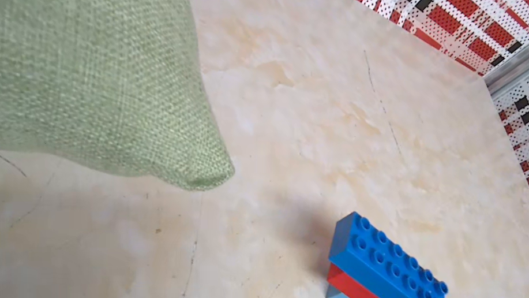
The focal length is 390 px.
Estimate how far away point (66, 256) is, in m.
0.207
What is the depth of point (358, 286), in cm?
27.2
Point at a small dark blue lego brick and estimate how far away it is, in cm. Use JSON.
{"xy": [366, 254], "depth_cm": 25.8}
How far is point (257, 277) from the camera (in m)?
0.272
